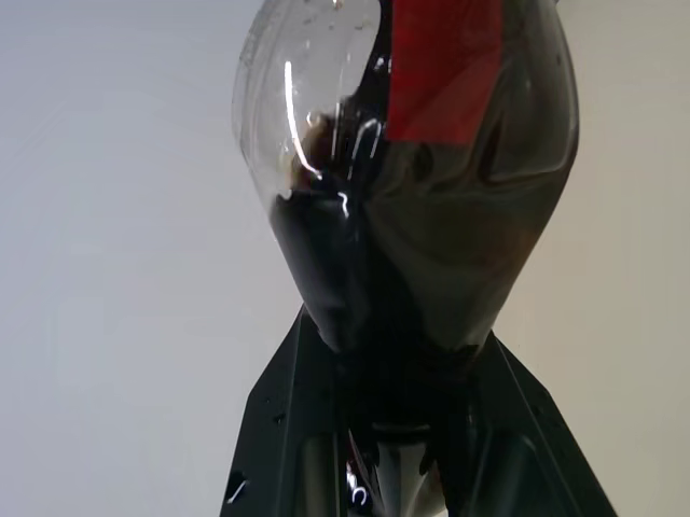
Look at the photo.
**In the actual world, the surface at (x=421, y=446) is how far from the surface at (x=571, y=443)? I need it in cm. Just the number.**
2.4

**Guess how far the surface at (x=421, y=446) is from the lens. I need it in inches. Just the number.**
2.9

